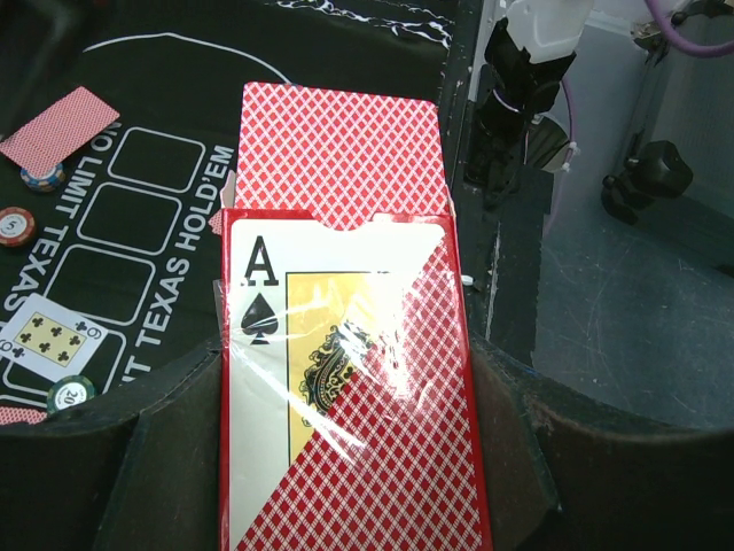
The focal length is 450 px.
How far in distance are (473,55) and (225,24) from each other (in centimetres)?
34.9

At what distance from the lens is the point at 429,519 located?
0.104 m

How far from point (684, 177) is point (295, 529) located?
0.552 m

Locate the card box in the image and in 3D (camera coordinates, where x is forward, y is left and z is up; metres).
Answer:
(344,264), at (0.120, 0.004, 0.004)

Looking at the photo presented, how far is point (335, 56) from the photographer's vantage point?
1.986ft

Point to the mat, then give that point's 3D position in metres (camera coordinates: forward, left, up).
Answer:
(367, 63), at (0.608, -0.012, 0.293)

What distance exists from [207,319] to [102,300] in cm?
10.6

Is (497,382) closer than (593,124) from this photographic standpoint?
Yes

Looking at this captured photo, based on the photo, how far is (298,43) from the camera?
607 millimetres

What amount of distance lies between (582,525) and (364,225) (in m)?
0.086

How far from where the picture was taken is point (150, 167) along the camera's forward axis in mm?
510

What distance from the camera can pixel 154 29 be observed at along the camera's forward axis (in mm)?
583

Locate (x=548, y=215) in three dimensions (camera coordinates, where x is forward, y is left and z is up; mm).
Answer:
(559, -238, 80)

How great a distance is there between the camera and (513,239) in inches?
21.21

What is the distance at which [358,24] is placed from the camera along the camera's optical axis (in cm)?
63.3

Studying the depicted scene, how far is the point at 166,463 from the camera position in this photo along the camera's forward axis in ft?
0.256

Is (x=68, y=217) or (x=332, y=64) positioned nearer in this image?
(x=68, y=217)

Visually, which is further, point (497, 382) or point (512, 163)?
point (512, 163)

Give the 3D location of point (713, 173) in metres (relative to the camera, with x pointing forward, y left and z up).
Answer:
(0.494, -0.396, 0.117)
